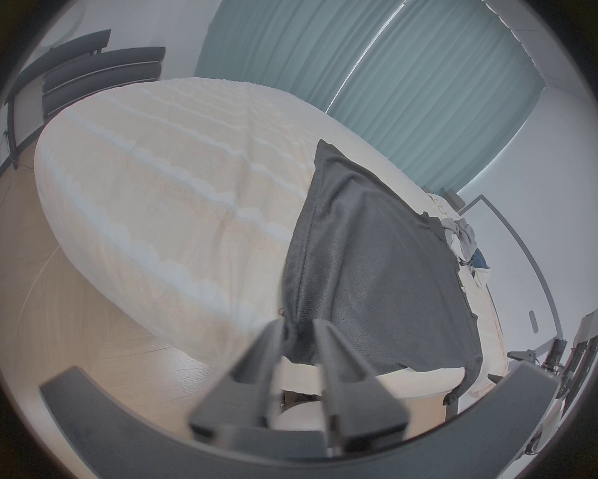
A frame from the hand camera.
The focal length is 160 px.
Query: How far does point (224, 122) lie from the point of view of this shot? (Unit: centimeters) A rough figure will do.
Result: 22
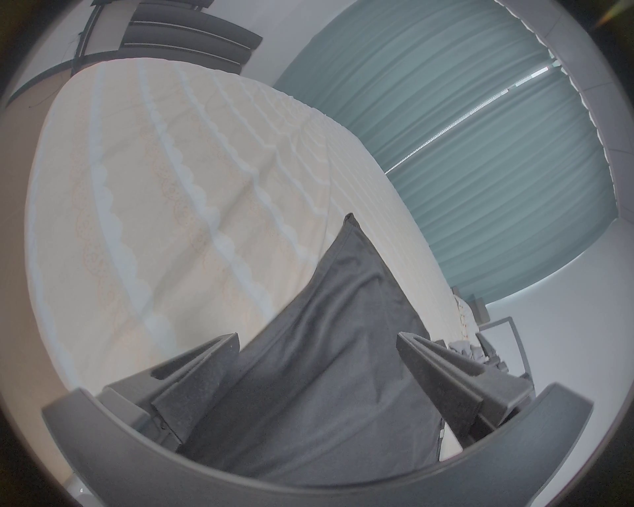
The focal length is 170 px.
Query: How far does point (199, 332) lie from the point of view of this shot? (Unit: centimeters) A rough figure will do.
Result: 10
